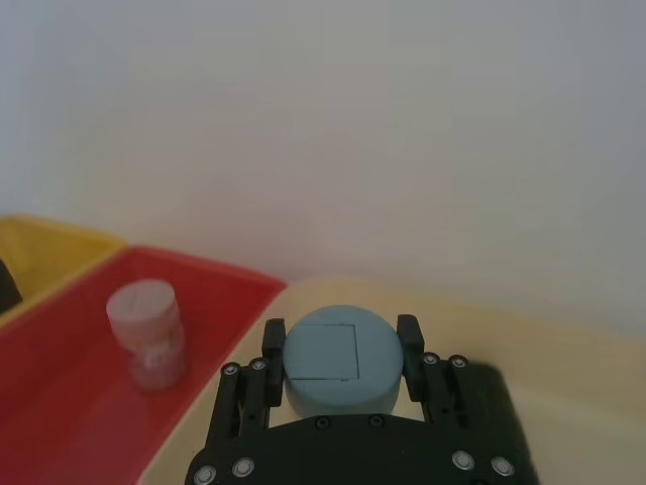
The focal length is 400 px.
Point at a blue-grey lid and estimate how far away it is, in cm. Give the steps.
Pixel: (341, 353)
Endpoints: (284, 362), (402, 357)
Size in the image = sqrt((402 - 284)^2 + (362 - 357)^2) = 118 px
Real size: about 4.4 cm
Distance = focal length * real size / size in the image = 400 * 4.4 / 118 = 14.9 cm
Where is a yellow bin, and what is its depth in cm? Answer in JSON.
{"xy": [45, 253], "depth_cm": 48.4}
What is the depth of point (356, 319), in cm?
15.9
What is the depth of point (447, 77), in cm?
30.3
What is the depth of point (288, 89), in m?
0.348
